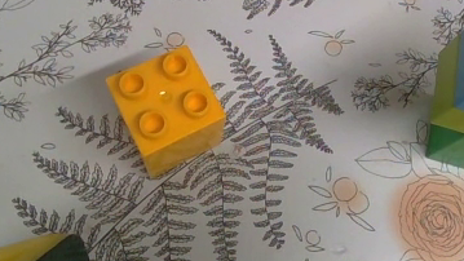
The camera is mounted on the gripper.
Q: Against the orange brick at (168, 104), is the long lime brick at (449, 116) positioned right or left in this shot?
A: right
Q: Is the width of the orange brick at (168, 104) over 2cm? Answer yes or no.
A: yes
